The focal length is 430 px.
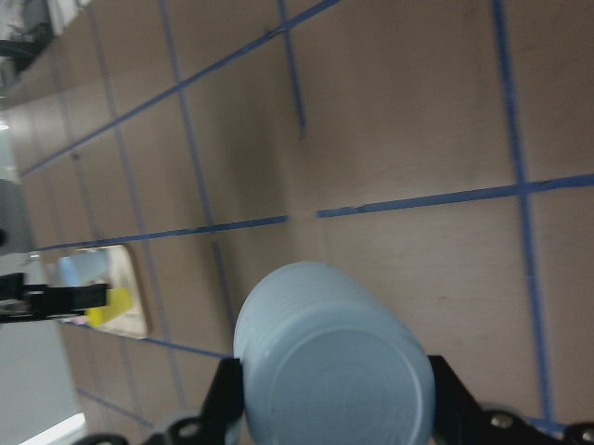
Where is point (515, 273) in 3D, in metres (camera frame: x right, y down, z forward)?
(0.205, 0.049, 0.409)

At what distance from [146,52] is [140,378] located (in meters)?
0.64

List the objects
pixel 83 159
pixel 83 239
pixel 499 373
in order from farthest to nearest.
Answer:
pixel 83 239
pixel 83 159
pixel 499 373

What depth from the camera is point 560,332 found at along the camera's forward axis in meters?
0.40

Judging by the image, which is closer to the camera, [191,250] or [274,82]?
[274,82]

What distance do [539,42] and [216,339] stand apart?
0.60 metres

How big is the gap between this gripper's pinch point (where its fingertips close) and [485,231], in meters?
0.31

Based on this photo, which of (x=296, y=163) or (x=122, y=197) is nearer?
(x=296, y=163)

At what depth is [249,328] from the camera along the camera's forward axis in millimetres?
157

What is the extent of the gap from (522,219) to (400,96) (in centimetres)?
16.7

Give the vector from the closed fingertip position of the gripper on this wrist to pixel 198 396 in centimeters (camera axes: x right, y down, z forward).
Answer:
(-19.5, 25.8, 62.3)

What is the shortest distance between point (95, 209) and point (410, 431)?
87.0cm

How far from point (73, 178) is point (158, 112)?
1.111 ft

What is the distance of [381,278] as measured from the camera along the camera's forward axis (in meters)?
0.50

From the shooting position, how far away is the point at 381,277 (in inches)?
19.61

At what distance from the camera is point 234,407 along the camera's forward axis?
129mm

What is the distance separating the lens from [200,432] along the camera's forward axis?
0.11 meters

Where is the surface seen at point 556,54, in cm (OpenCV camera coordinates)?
(21.2, -13.9, 35.3)

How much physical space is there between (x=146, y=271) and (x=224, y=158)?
0.32 meters

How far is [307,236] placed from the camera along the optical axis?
55.1cm

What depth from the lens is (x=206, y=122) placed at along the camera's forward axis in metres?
0.62

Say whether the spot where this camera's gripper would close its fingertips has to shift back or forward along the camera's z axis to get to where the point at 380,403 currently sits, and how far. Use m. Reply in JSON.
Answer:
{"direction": "back", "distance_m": 0.032}

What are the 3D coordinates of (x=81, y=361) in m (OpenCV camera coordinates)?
(-0.540, 0.344, 1.068)

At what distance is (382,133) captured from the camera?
46.1 cm

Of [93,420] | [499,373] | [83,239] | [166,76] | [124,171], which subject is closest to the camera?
[499,373]

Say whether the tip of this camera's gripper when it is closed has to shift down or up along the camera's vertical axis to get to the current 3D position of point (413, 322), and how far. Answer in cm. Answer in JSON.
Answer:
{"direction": "down", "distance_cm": 5.5}

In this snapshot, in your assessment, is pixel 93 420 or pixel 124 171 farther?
pixel 93 420
